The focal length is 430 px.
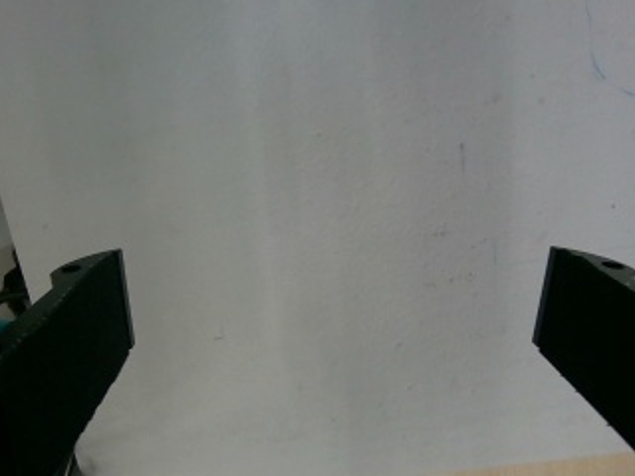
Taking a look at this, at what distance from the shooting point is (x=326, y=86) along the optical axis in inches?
8.26

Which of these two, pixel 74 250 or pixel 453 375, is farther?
pixel 453 375

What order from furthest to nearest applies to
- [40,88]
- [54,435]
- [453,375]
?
[453,375] → [40,88] → [54,435]

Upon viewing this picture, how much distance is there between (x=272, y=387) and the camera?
0.24 metres

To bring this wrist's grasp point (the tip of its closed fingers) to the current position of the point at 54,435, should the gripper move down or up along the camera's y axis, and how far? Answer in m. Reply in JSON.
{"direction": "down", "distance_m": 0.026}

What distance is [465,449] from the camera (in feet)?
0.82

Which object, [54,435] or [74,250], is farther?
[74,250]

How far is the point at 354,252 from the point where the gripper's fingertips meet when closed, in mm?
115

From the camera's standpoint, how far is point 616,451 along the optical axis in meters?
0.26

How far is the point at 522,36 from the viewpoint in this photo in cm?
21.0

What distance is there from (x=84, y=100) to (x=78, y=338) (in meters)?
0.17

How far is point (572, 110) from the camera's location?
0.22m

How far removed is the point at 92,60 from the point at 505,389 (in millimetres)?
276

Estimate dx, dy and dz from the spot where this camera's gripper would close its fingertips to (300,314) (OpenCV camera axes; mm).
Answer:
(-10, 35, 119)

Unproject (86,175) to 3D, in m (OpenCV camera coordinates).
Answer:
(-0.118, -0.032, 0.212)

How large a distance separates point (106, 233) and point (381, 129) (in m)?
0.15

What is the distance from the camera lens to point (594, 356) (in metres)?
0.08

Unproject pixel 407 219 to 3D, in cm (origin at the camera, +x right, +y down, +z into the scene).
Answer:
(4.5, -1.0, 22.4)

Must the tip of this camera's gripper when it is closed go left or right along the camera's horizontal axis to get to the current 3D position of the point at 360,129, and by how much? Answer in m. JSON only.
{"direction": "right", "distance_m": 0.020}

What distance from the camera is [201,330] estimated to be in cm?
23.0

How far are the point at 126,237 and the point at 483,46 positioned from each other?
20.0cm

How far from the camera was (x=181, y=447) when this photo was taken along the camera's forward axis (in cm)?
24.3

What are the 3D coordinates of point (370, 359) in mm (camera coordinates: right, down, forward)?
(28, 67, 238)

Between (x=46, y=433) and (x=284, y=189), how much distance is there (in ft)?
0.54

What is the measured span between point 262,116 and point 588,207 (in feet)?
0.56

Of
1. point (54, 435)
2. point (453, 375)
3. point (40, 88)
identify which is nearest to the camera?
point (54, 435)

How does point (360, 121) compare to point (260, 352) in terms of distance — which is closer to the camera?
point (360, 121)
